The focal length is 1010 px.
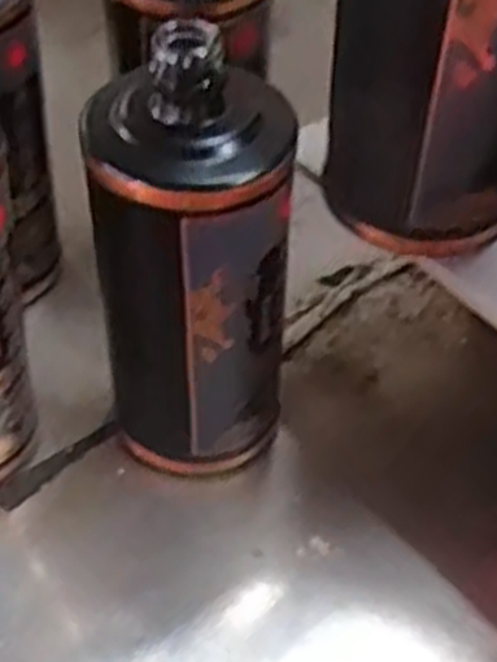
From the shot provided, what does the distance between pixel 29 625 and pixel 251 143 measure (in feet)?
0.706

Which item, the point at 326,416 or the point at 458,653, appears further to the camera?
the point at 326,416

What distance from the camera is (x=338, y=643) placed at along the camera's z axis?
1.348ft

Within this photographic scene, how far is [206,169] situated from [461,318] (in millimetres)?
225

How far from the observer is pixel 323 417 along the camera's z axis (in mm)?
504

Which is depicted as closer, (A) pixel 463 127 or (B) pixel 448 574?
(A) pixel 463 127

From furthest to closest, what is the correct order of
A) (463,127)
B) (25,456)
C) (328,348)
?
(328,348), (25,456), (463,127)

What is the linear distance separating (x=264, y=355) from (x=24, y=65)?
0.541 ft

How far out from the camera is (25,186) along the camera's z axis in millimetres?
496

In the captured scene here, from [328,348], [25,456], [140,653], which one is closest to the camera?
[140,653]

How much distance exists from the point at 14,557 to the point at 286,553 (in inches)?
4.70

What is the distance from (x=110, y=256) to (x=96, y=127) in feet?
0.163

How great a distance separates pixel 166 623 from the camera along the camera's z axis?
1.373 ft

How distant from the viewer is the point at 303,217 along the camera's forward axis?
0.574m

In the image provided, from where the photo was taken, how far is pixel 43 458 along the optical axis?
1.554 feet

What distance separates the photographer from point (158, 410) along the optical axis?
1.423 ft

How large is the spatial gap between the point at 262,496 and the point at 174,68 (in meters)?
0.200

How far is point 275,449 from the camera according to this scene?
486 mm

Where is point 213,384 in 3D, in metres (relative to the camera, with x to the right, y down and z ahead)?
(-0.015, 0.023, 0.428)

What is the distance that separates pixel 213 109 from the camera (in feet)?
1.220

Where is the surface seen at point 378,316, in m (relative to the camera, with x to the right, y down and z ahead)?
(0.071, -0.007, 0.552)

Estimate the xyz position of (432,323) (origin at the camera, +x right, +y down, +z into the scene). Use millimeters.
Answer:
(100, -3, 547)

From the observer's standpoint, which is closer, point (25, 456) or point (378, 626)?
point (378, 626)
